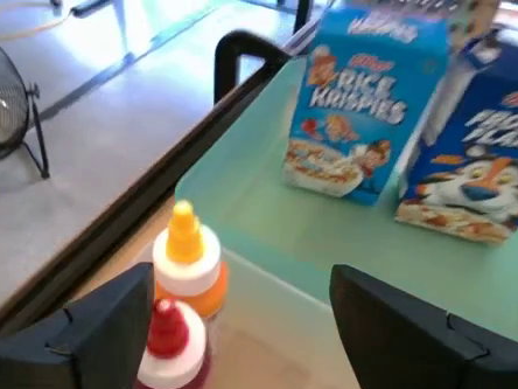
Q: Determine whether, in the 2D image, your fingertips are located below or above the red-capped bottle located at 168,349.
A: above
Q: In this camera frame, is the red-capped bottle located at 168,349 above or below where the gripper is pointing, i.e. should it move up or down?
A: down
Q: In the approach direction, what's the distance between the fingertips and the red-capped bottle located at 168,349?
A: approximately 0.4 in
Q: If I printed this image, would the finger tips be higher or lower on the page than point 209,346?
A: higher
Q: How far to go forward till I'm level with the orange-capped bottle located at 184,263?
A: approximately 1.2 in
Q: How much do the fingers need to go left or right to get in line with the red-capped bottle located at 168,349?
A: left: 0.9 in
